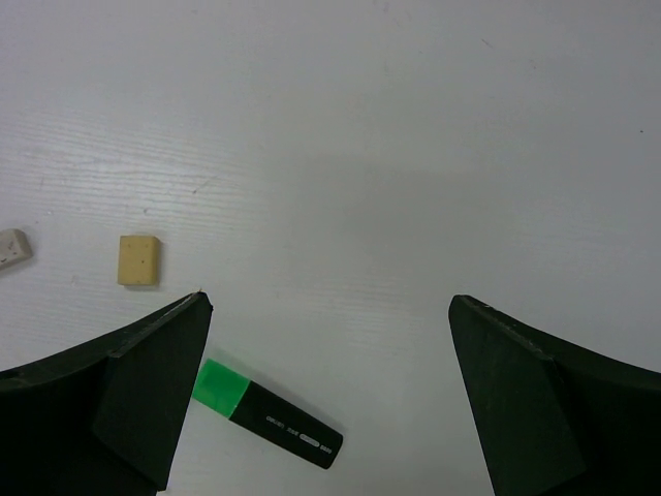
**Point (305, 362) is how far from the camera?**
~27.7 cm

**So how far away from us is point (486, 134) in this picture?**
~32.2 cm

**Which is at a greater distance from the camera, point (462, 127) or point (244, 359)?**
Point (462, 127)

